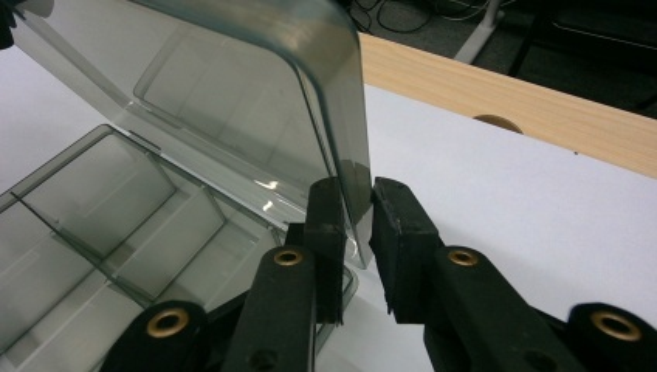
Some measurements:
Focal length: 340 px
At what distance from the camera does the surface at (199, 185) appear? 7.6 inches
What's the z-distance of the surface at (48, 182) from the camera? 8.0 inches
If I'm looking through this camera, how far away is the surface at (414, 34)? 54.9 inches
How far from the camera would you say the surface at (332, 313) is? 3.0 inches
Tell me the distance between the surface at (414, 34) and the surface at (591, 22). 29.2 inches
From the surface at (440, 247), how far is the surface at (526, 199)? 7.0 inches
